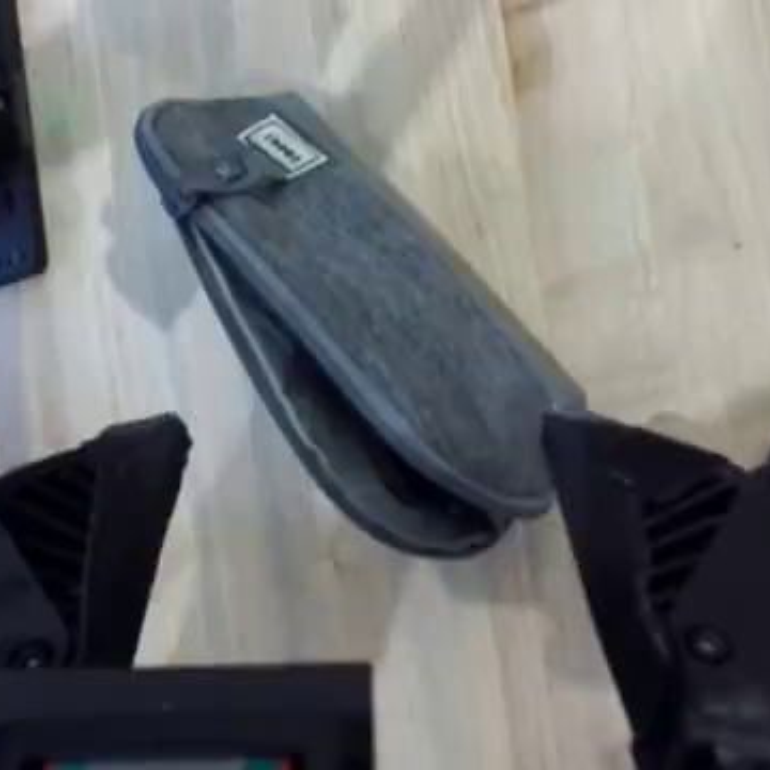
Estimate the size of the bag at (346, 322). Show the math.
Real span ≈ 21.9 cm
Opposite edges: (150, 107), (523, 517)
Span in pixels = sqrt((523 - 150)^2 + (517 - 107)^2) = 554 px
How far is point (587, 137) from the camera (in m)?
0.320
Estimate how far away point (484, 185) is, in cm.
34.0
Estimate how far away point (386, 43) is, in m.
0.360
